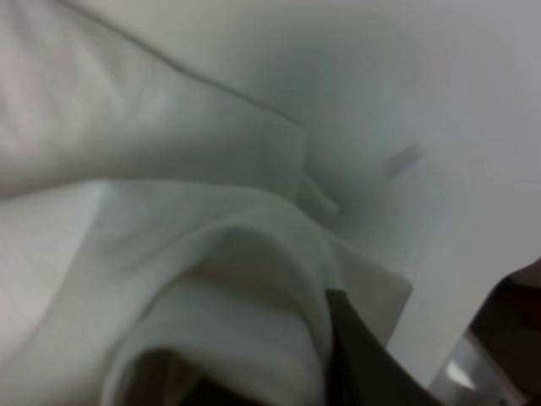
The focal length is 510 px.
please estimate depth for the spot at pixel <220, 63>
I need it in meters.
roughly 0.244 m
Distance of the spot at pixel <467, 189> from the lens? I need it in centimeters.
roughly 30.9 cm
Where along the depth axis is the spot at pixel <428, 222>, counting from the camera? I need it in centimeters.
roughly 29.9 cm
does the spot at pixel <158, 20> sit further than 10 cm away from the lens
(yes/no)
yes
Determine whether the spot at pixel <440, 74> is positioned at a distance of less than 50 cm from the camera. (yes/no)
yes
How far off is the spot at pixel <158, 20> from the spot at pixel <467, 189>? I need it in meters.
roughly 0.199 m
